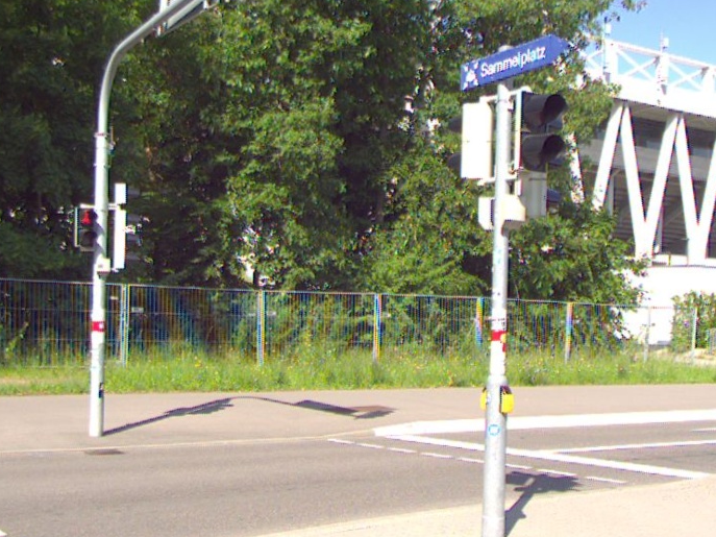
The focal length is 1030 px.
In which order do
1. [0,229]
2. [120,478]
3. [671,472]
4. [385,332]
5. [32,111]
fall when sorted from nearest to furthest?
[120,478] < [671,472] < [0,229] < [32,111] < [385,332]

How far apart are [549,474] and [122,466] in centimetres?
449

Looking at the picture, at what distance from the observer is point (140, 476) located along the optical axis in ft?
33.1

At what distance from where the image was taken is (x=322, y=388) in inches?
782

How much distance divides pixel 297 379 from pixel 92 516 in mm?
13669

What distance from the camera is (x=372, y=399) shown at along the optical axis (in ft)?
60.0

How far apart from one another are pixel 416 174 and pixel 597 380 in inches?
373

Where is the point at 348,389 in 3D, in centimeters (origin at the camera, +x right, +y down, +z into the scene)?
(-21, 228, 1997)

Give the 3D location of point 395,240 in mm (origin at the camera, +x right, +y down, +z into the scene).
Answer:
(1025, -772, 30046)

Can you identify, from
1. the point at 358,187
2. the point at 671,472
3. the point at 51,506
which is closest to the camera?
the point at 51,506

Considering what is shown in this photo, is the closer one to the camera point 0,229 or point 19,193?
point 0,229

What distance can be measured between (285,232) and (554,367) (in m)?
7.57

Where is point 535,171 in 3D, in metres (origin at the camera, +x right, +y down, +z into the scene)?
(1.28, -0.67, 7.68)

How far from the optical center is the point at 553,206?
115ft

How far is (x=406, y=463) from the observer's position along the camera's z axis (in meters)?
11.3

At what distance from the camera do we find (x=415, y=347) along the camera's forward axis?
24479 mm

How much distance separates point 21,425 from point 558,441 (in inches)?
294

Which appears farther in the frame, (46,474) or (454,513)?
(46,474)

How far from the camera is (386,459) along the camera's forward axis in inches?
461

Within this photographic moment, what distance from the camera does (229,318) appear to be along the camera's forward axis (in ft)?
83.0

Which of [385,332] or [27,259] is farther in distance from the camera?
[385,332]

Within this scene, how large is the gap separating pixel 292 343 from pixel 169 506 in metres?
15.2

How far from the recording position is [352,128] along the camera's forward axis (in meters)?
35.4
